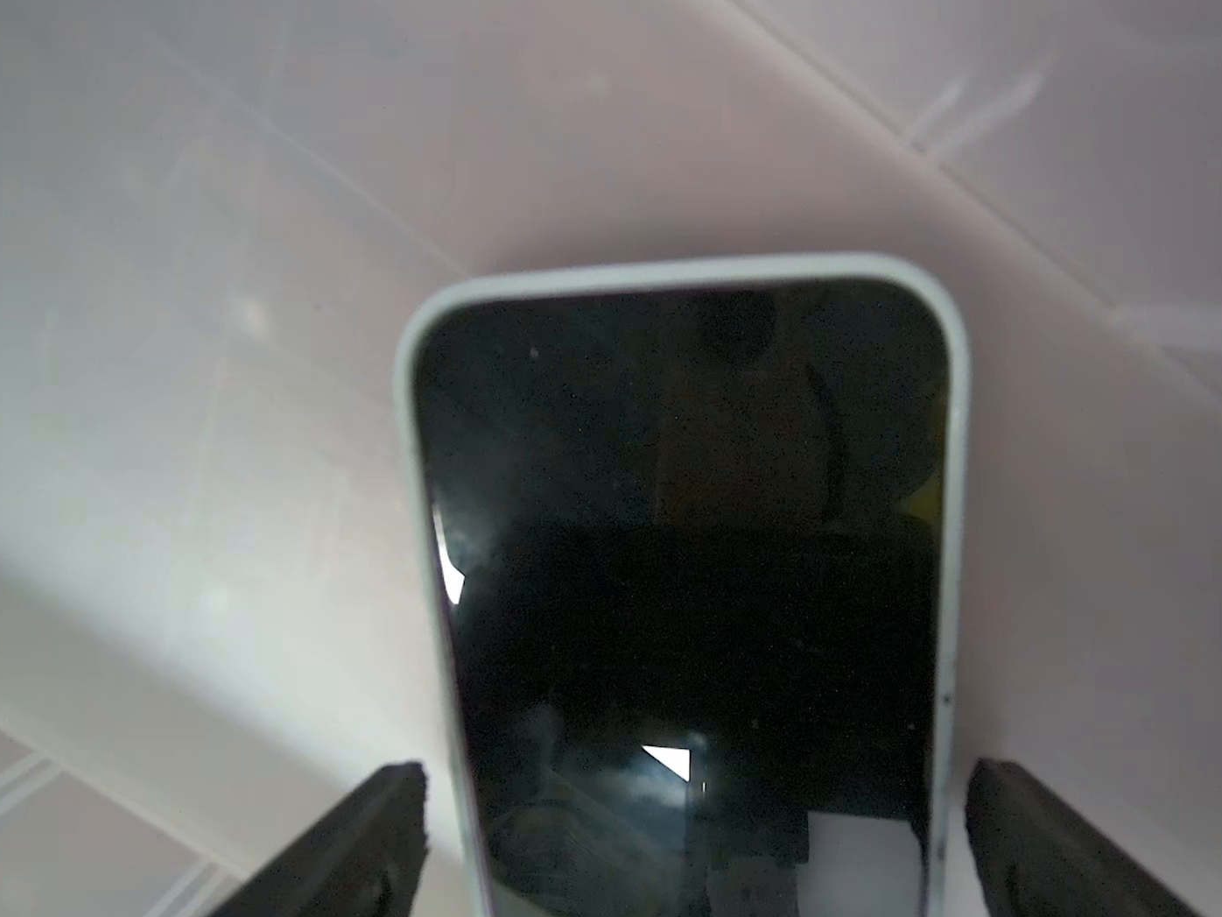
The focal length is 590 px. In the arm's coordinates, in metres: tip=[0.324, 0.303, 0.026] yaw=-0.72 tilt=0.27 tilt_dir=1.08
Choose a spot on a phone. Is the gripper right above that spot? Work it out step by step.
Phone: at (684, 438)
Spot straight below the gripper: (665, 800)
Gap right in the picture ≈ 0.002 m
Gap up in the picture ≈ 0.055 m
Picture right, in the arm's axes = (cos(yaw), sin(yaw)) = (cos(-0.72), sin(-0.72)) = (0.752, -0.659)
Picture up, in the arm's axes = (-sin(yaw), cos(yaw)) = (0.659, 0.752)
Move = gap right × picture right + gap up × picture up = 0.002 × (0.752, -0.659) + 0.055 × (0.659, 0.752) = (0.038, 0.040) m
New position = tip + move = (0.324, 0.303) + (0.038, 0.040) = (0.362, 0.343) m
Length of the move = √(0.038² + 0.040²) = 0.055 m
Lined up (within 0.02 m)? 0.055 ≥ 0.02, so no
